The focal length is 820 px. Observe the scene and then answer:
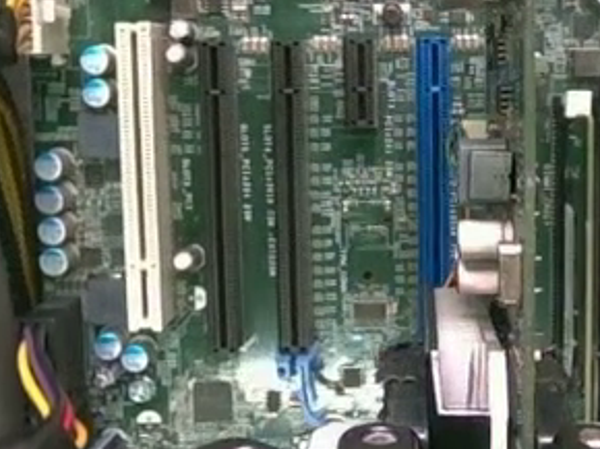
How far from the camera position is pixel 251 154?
23.8cm

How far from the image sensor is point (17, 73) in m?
0.233

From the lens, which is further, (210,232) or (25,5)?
(210,232)

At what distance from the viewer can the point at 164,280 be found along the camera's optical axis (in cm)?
23.9

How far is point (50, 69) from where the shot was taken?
0.785 ft

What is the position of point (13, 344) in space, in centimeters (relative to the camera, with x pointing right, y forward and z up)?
(-8.1, 25.1, -3.3)

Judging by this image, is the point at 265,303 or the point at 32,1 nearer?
the point at 32,1

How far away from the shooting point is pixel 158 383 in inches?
9.99

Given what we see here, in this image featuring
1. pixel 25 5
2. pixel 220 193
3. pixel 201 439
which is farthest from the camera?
pixel 201 439

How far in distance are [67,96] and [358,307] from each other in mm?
103

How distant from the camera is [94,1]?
23.5 cm

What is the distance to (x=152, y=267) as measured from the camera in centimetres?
23.5

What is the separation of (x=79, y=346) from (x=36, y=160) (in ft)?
0.180

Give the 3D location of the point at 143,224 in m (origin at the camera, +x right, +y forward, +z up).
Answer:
(-0.042, 0.234, 0.001)

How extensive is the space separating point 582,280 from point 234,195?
104mm

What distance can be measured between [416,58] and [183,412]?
4.91 inches

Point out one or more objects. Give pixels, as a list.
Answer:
- gpu (462, 251)

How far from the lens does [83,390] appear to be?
9.92 inches
